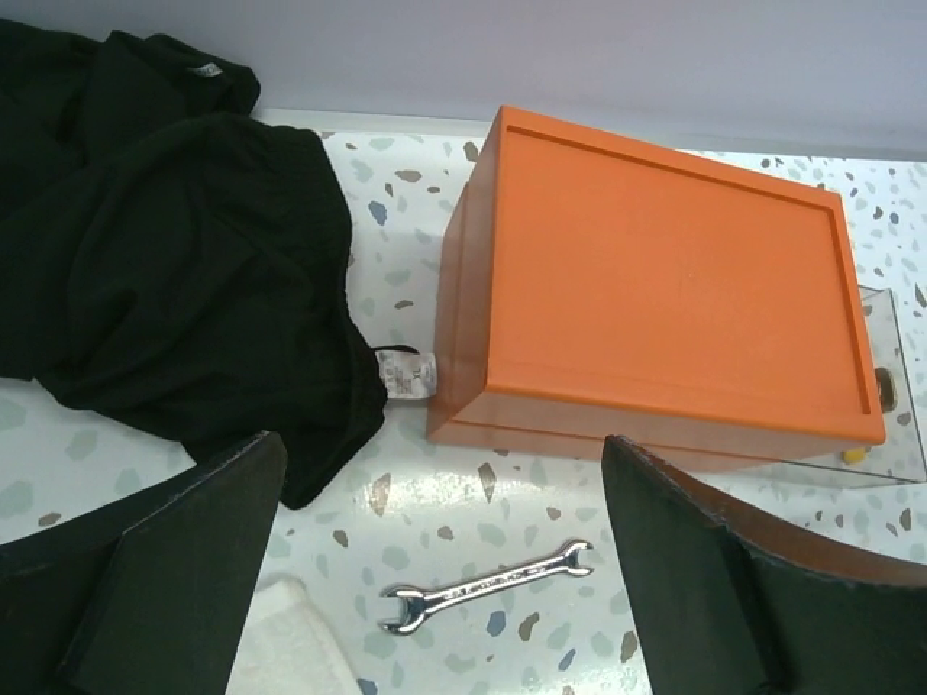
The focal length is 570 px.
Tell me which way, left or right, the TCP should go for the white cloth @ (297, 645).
Going by the photo, left.
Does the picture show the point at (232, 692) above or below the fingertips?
The point at (232, 692) appears below the fingertips in the picture.
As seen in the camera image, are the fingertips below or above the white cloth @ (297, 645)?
The fingertips appear above the white cloth @ (297, 645) in the camera image.
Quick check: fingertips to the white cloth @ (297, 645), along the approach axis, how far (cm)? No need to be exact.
Still 1 cm.
